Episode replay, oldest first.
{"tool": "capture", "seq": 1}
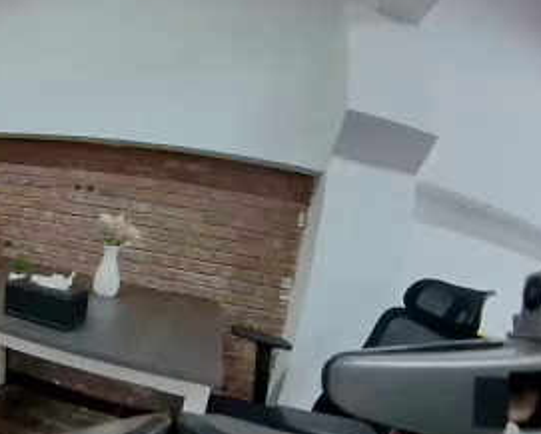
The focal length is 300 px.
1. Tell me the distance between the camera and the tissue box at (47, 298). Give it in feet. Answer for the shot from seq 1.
approx. 1.9 feet
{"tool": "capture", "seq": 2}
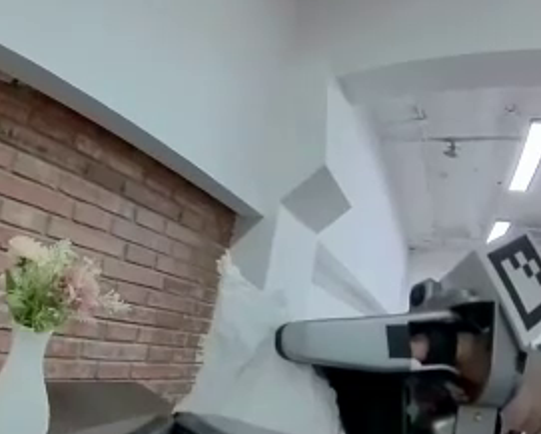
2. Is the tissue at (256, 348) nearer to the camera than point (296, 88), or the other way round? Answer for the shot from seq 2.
the tissue at (256, 348)
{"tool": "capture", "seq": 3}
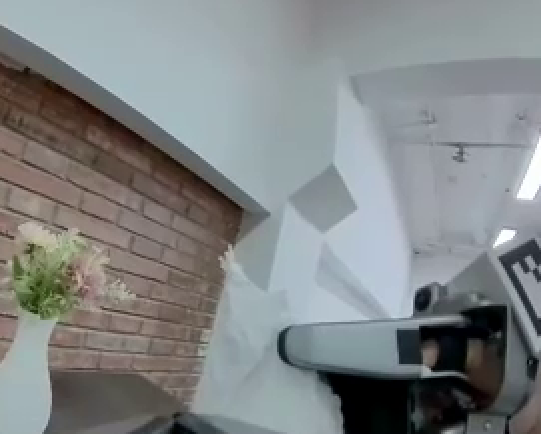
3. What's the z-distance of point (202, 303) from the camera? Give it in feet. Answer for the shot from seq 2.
approx. 3.5 feet
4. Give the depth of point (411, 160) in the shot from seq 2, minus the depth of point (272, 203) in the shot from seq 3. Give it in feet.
6.7 feet
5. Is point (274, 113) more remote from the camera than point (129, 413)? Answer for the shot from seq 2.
yes
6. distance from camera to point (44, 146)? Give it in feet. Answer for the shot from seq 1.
approx. 4.2 feet
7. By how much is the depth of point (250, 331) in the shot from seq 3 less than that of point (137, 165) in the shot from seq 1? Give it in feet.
3.9 feet
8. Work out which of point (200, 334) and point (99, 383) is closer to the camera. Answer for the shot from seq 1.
point (200, 334)
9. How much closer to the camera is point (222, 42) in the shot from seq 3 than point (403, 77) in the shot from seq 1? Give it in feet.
0.9 feet
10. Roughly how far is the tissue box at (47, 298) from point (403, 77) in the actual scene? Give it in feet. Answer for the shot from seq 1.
approx. 4.9 feet
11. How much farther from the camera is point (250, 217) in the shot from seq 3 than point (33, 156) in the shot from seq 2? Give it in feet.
2.2 feet
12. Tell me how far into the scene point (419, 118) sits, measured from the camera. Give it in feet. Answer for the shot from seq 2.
approx. 8.8 feet
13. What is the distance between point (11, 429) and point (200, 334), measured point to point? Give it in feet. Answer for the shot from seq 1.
approx. 3.6 feet
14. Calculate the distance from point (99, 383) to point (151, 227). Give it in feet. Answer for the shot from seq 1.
approx. 2.9 feet
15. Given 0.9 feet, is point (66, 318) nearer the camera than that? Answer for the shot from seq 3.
no
